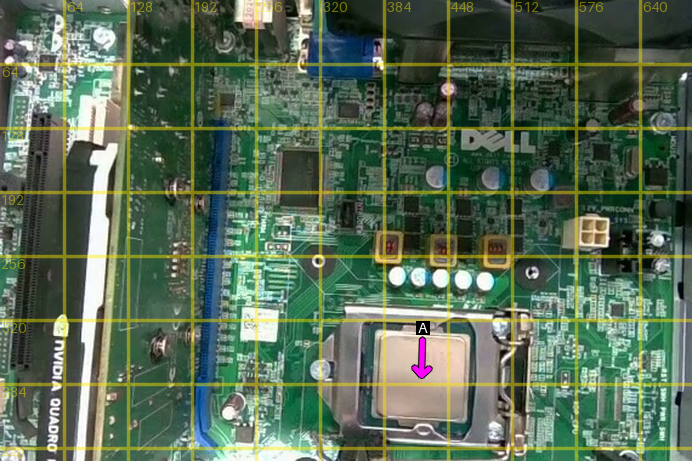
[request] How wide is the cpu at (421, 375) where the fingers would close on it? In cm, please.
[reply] 3.1 cm
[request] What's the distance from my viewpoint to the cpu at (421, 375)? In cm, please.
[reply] 16.2 cm
